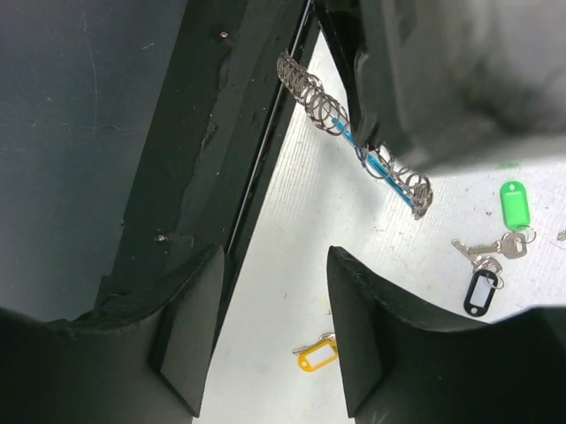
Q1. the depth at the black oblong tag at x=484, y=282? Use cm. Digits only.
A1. 34.0

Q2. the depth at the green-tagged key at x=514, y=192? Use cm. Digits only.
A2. 33.6

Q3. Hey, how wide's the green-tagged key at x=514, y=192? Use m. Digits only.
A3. 0.022

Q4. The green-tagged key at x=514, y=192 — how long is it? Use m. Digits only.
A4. 0.049

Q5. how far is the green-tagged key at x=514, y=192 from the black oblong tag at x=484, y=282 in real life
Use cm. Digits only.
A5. 9.3

